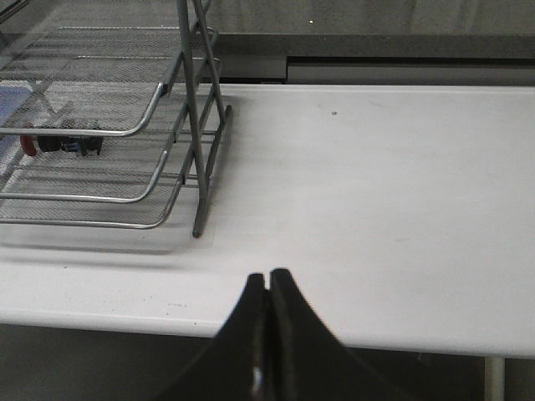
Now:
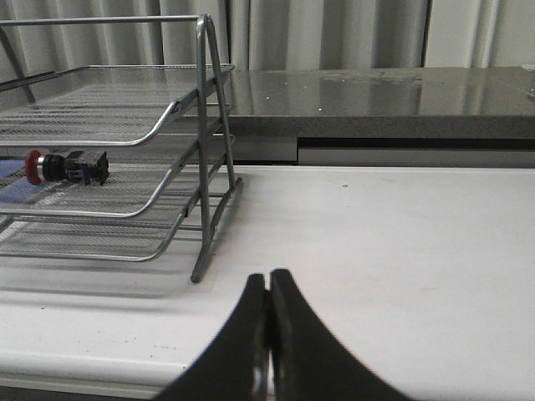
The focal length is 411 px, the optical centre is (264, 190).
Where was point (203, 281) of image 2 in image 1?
[203, 235]
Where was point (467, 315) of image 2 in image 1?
[430, 267]
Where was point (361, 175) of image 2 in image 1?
[350, 97]
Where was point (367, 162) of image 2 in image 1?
[357, 80]
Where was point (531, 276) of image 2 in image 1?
[492, 224]
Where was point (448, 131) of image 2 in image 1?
[442, 51]
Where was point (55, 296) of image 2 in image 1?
[73, 253]
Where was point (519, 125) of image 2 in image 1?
[514, 46]
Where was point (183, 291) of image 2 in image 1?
[187, 246]
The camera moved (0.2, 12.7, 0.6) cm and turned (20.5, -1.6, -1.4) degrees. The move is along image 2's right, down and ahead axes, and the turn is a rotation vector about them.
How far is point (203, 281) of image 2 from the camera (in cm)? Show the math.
Match in image 1: (203, 235)
Lens distortion: small
Without the rotation = (203, 235) rotated by (-20.5, 1.6, 1.4) degrees = (206, 395)
Shift in y = 395 − 281 = 114 px
Pixels from centre = 395 − 190 = 205 px
Depth = (focal length × move down − pixels from centre × move ahead) / shift = (411 × 12.7 − 205 × 0.6) / 114 = (5219.7 − 123) / 114 = 5096.7 / 114 = 44.7 cm
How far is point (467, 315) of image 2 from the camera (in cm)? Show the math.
Match in image 1: (430, 267)
Lens distortion: small
Without the rotation = (430, 267) rotated by (-20.5, 1.6, 1.4) degrees = (466, 446)
Shift in y = 446 − 315 = 131 px
Pixels from centre = 446 − 190 = 256 px
Depth = (focal length × move down − pixels from centre × move ahead) / shift = (411 × 12.7 − 256 × 0.6) / 131 = (5219.7 − 153.6) / 131 = 5066.1 / 131 = 38.7 cm
